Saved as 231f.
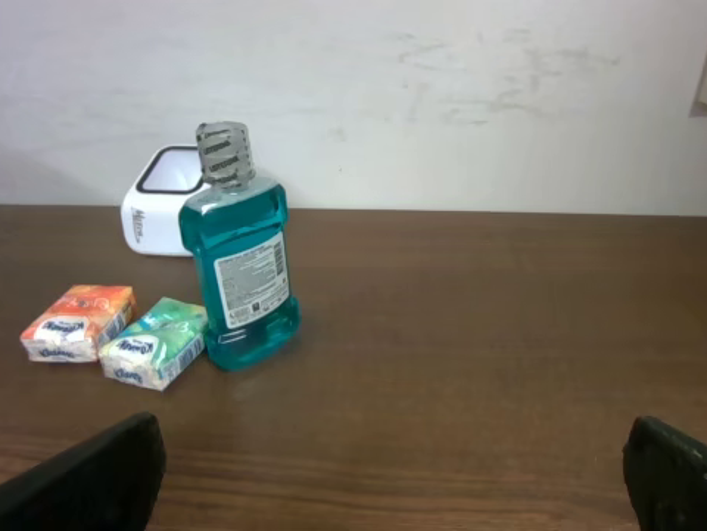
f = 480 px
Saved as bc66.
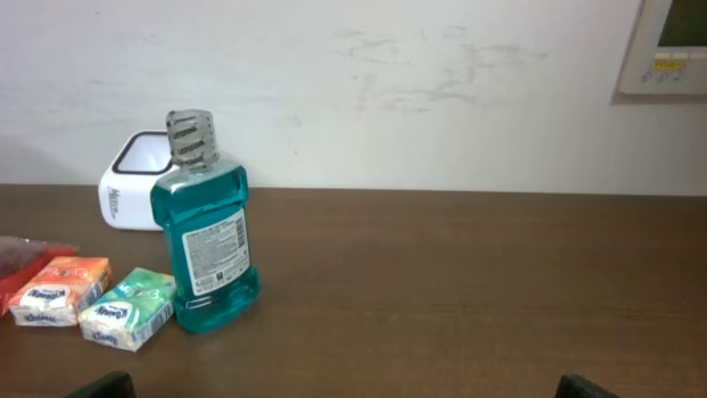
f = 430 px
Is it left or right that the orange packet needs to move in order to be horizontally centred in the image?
right
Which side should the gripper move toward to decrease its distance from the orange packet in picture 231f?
left
